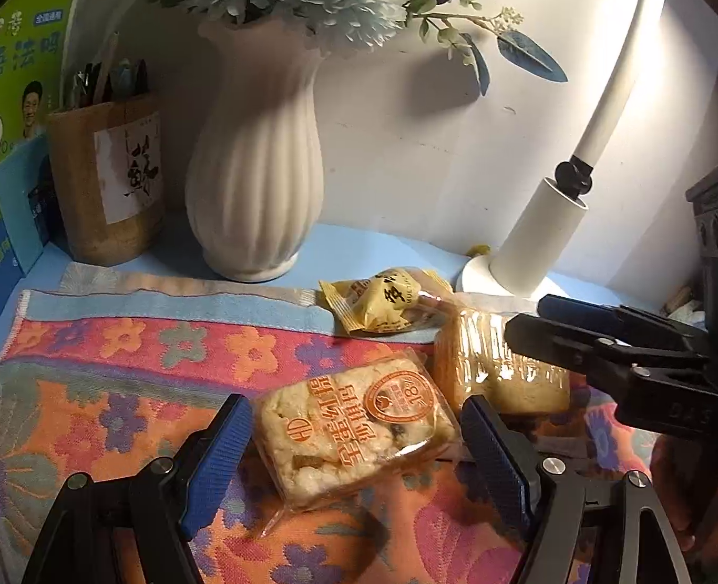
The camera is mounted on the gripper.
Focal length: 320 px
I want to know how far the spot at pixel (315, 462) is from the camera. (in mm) Roughly 103 millimeters.
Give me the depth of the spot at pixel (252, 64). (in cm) 12.7 centimeters from the camera.
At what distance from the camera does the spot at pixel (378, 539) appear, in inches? Approximately 4.3 inches.
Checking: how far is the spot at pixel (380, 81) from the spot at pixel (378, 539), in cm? My estimate is 28.9 centimeters.
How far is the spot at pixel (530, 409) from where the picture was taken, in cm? The depth is 14.0 centimeters.
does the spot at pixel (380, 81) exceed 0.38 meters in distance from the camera no
